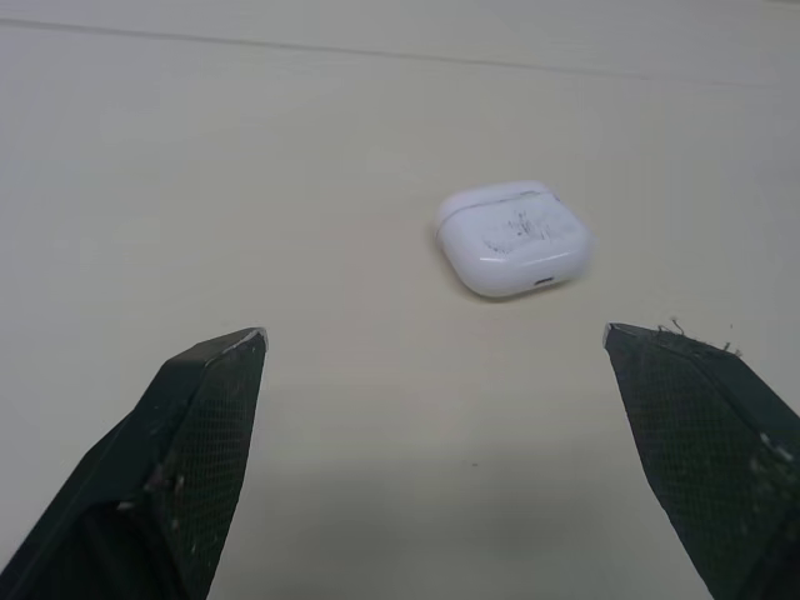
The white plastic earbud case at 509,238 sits 16 cm from the camera.
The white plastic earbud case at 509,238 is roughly 5 cm across.
